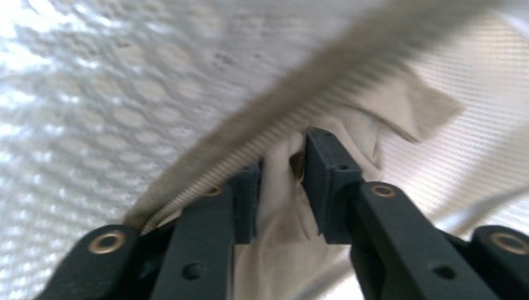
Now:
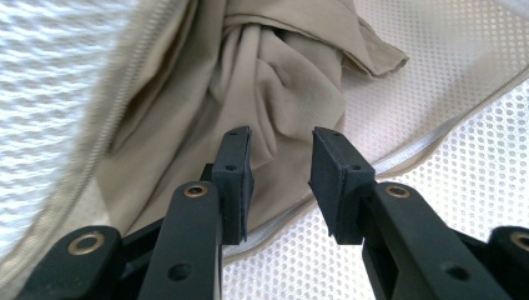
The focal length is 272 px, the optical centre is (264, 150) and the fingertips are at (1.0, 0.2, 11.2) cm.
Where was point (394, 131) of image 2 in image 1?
[430, 196]
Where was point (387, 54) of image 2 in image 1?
[434, 105]
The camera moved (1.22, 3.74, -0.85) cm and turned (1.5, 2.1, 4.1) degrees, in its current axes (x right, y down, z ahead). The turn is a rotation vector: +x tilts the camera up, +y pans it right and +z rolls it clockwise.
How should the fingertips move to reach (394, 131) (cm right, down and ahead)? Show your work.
Same point in image 1: (430, 196)
Lens distortion: small
Corrected for the turn = (430, 196) rotated by (-1.5, -2.1, -4.1) degrees = (420, 191)
Disparity in y = 191 - 131 = 60 px
Pixels from centre = 191 - 150 = 41 px
Depth = (focal length · move down - pixels from centre · move ahead) / disparity = (272 · 3.74 - 41 · (-0.85)) / 60 = (1017.28 - (-34.85)) / 60 = 1052.13 / 60 = 17.5 cm
Right of the camera = (x - centre x) · depth / focal length = (394 - 264) · 17.5 / 272 = 8.4 cm
Down from the camera = (y - centre y) · depth / focal length = (131 - 150) · 17.5 / 272 = -1.2 cm
Offset = (right, down, depth) - fingertips = (8.4, -1.2, 17.5) - (1.0, 0.2, 11.2) = (7.4, -1.4, 6.3) cm
Is that point where the fingertips would close? no
